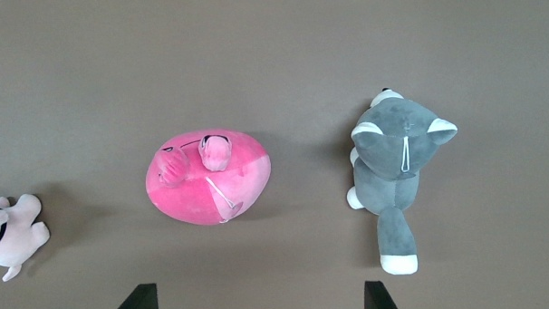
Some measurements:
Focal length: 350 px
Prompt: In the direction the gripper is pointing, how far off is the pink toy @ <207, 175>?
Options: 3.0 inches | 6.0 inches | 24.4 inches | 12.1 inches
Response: 12.1 inches

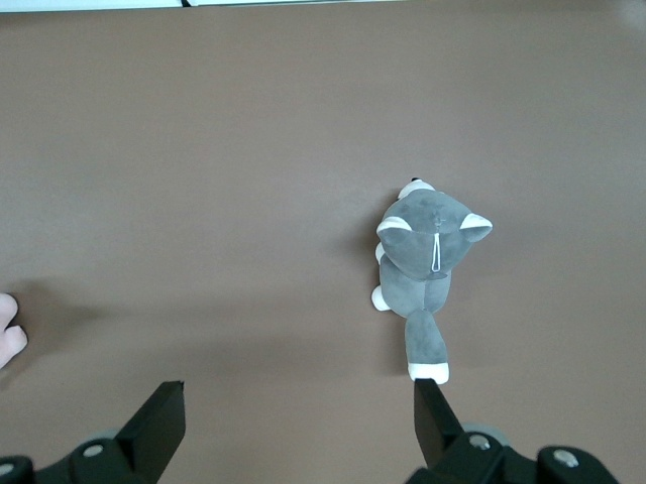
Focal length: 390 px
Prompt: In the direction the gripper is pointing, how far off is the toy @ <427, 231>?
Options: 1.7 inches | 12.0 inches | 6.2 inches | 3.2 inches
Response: 12.0 inches

